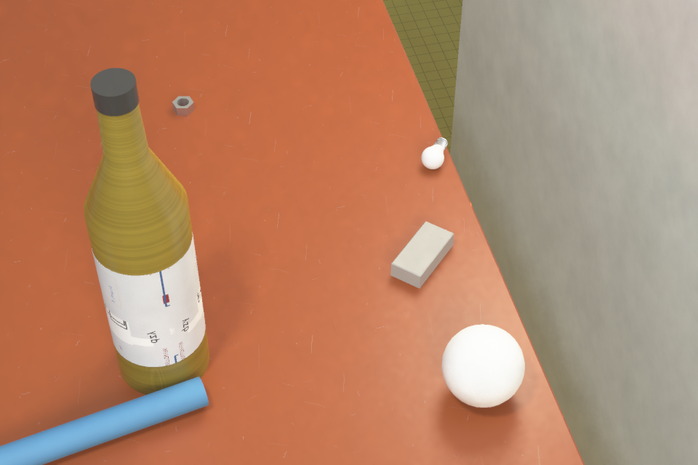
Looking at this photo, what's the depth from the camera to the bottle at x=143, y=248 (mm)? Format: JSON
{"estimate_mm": 854}
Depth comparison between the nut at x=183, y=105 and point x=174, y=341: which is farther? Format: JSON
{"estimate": "nut at x=183, y=105"}
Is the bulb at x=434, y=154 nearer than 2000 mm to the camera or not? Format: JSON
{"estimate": true}
